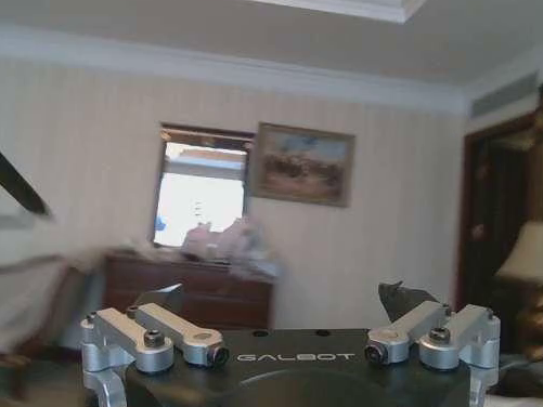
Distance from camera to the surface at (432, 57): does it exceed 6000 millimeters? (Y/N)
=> N
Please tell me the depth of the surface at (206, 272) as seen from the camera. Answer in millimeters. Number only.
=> 2913
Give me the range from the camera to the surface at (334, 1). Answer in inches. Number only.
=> 101.4
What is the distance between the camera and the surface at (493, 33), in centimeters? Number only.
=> 270.9
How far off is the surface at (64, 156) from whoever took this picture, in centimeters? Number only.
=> 327.9
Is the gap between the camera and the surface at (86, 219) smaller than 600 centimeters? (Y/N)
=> Y
